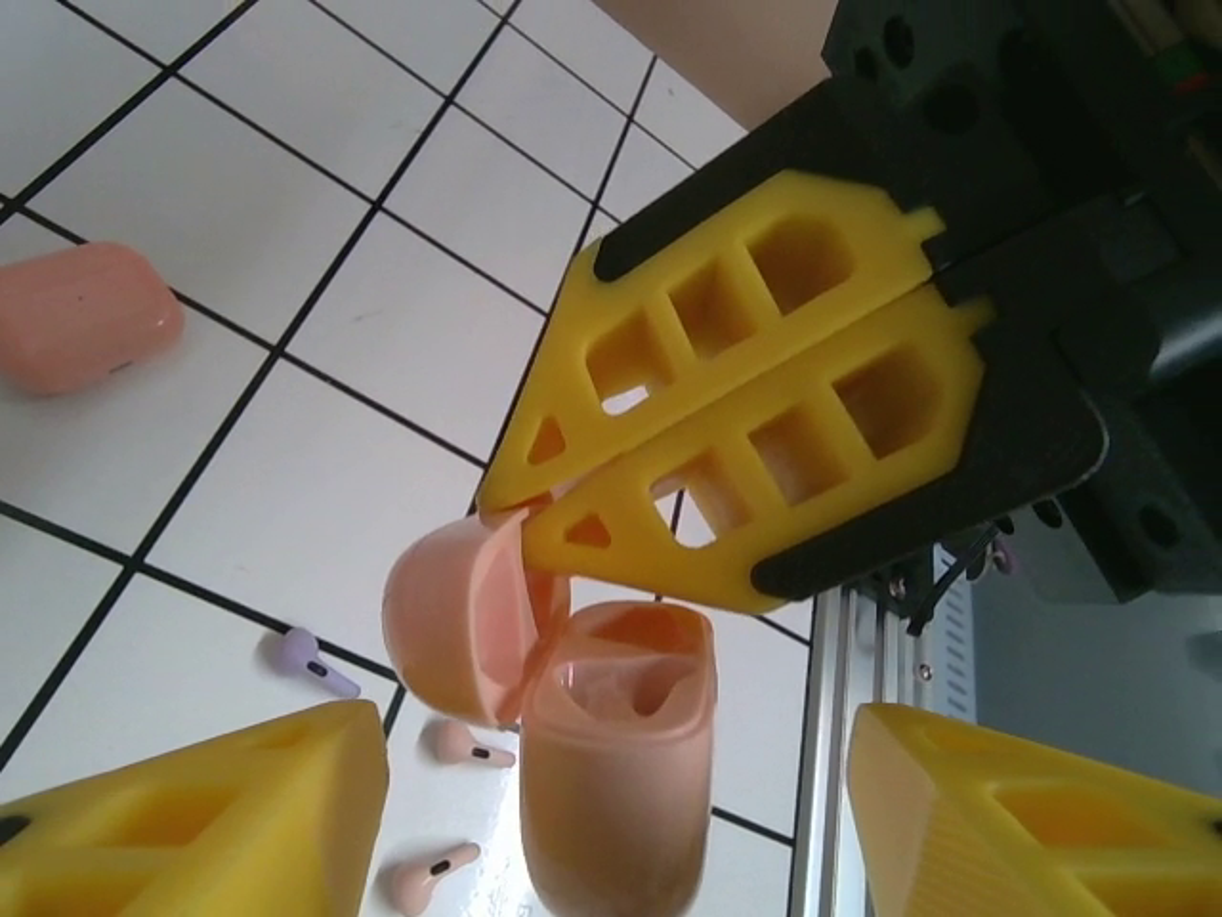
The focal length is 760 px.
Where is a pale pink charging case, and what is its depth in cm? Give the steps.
Location: (86, 310)
Endpoints: (67, 251), (101, 376)
Apparent size = √((101 - 67)² + (376 - 251)²) = 130 px
Actual size ≈ 4.5 cm
Depth = focal length × actual size / apparent size = 760 × 4.5 / 130 = 26.3 cm
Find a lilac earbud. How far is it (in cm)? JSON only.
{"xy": [294, 654], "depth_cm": 25.6}
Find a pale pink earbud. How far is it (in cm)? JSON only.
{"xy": [413, 883], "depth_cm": 24.9}
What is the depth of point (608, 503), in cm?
9.5
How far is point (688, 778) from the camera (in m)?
0.074
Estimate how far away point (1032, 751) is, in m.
0.074
